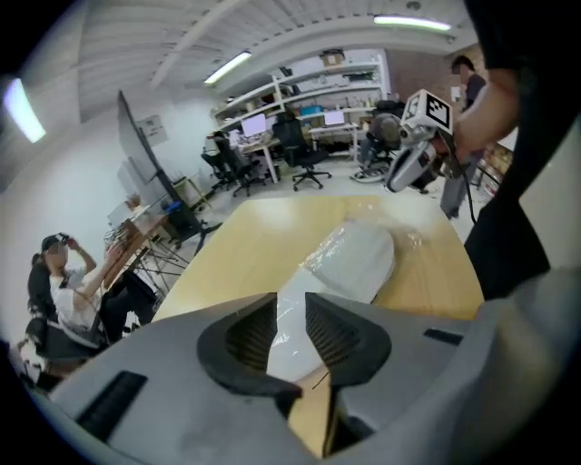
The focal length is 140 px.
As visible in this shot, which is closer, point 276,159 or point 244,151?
point 244,151

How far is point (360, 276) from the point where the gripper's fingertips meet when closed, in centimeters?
11.8

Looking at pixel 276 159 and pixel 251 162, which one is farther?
pixel 276 159

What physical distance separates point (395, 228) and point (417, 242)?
0.170 feet

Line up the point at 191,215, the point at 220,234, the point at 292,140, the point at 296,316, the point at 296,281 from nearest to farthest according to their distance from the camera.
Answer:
the point at 296,316 → the point at 296,281 → the point at 220,234 → the point at 191,215 → the point at 292,140

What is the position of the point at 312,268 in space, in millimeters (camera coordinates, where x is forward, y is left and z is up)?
(223, -34, -68)

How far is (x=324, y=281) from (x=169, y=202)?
187.8cm

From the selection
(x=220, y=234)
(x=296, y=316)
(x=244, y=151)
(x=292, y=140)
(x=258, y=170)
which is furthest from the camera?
(x=258, y=170)

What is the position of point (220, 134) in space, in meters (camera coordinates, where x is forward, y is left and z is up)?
(1.736, 1.119, 1.439)

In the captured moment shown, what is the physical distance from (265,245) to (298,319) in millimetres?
170

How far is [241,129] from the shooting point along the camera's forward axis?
2903 mm

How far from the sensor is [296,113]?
245.5 cm

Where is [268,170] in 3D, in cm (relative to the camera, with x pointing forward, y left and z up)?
(247.7, 46.2, 109.7)

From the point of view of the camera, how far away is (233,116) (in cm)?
314.4

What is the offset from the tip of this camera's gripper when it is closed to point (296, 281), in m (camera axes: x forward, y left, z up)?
(0.105, 0.002, -0.034)

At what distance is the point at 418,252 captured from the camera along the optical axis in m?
0.191

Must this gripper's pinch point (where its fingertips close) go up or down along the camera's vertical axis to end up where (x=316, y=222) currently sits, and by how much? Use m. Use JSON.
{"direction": "up", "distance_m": 0.067}

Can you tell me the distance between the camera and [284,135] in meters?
1.788

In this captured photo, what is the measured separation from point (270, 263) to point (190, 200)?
3150 mm

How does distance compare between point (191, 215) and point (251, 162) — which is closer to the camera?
point (191, 215)

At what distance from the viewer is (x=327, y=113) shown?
2.031 meters

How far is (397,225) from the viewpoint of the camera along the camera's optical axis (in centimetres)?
24.9

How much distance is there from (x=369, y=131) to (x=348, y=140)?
108.1 centimetres

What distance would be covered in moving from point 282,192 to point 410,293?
2128 millimetres

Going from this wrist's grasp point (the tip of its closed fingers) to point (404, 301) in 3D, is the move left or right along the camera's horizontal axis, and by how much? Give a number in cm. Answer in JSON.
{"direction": "right", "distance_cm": 15.1}

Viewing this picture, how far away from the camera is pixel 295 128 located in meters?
1.778

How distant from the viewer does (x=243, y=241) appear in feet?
1.080
